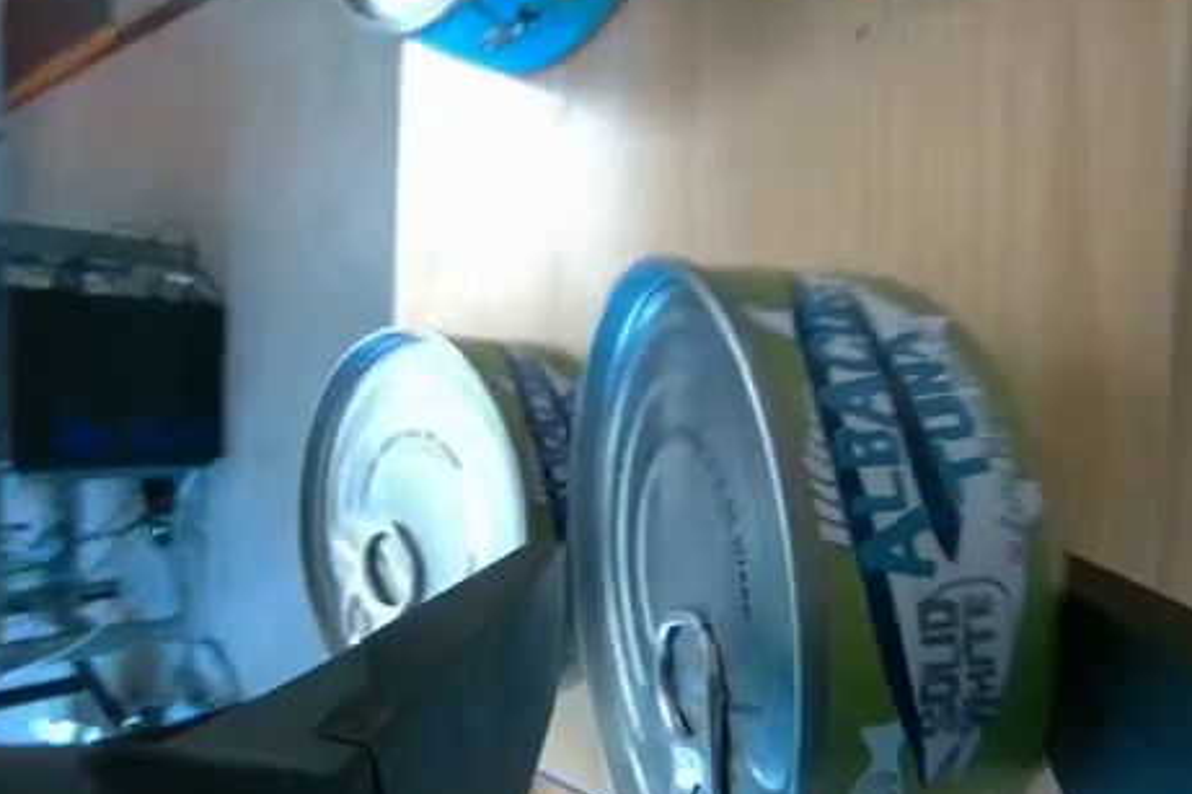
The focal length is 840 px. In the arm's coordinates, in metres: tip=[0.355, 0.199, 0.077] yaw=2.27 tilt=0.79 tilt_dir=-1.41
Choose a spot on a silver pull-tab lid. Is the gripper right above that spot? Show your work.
Silver pull-tab lid: at (658, 583)
Spot straight below the gripper: (794, 580)
Error right in the picture ≈ -0.012 m
Error up in the picture ≈ 0.001 m
Picture right, in the arm's axes = (cos(yaw), sin(yaw)) = (cos(2.27), sin(2.27)) = (-0.644, 0.765)
Picture up, in the arm's axes = (-sin(yaw), cos(yaw)) = (-0.765, -0.644)
Move = error right · picture right + error up · picture up = -0.012 · (-0.644, 0.765) + 0.001 · (-0.765, -0.644) = (0.007, -0.010) m
New position = tip + move = (0.355, 0.199) + (0.007, -0.010) = (0.362, 0.189) m
Distance to move = √(0.007² + (-0.010)²) = 0.012 m
Lined up (within 0.02 m)? 0.012 < 0.02, so yes
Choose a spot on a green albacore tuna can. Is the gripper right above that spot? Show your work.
Green albacore tuna can: at (890, 479)
Spot straight below the gripper: (794, 580)
Error right in the picture ≈ 0.024 m
Error up in the picture ≈ 0.014 m
Picture right, in the arm's axes = (cos(yaw), sin(yaw)) = (cos(2.27), sin(2.27)) = (-0.644, 0.765)
Picture up, in the arm's axes = (-sin(yaw), cos(yaw)) = (-0.765, -0.644)
Move = error right · picture right + error up · picture up = 0.024 · (-0.644, 0.765) + 0.014 · (-0.765, -0.644) = (-0.026, 0.009) m
New position = tip + move = (0.355, 0.199) + (-0.026, 0.009) = (0.329, 0.208) m
Distance to move = √((-0.026)² + 0.009²) = 0.028 m
Lined up (within 0.02 m)? 0.028 ≥ 0.02, so no
